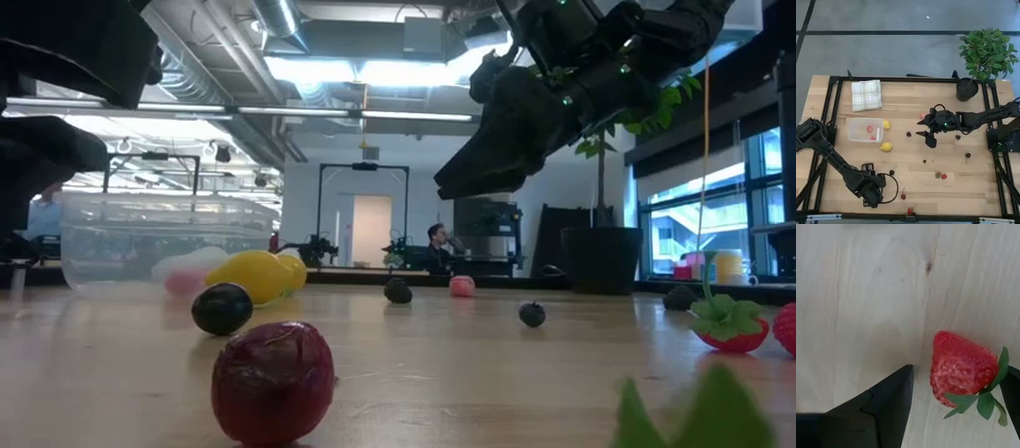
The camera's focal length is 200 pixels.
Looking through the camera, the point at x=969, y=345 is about 8.8 centimeters away.
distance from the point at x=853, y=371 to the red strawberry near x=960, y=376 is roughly 5.9 centimeters
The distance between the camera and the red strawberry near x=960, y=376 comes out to 8.0 centimeters.
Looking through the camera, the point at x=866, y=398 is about 6.9 centimeters away.
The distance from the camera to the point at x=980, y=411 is 9.5 centimeters.
